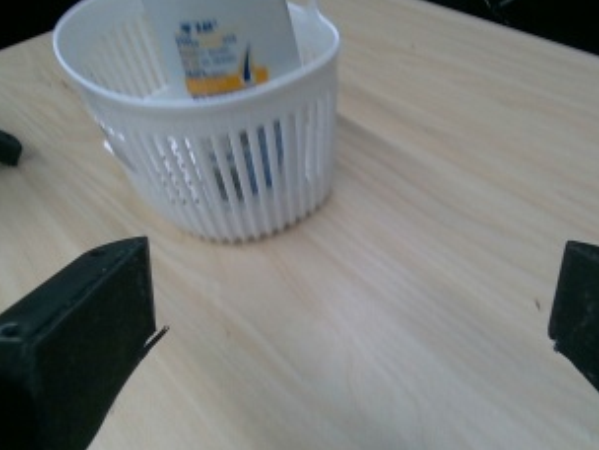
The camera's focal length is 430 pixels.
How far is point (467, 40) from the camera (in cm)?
39.6
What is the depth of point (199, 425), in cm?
19.1
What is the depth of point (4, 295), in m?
0.24
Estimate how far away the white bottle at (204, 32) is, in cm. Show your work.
Actual size ≈ 5.5 cm
Endpoints: (158, 44), (288, 13)
Apparent size = √((288 − 158)² + (44 − 13)²) = 134 px
Depth = focal length × actual size ÷ apparent size = 430 × 5.5 ÷ 134 = 17.6 cm
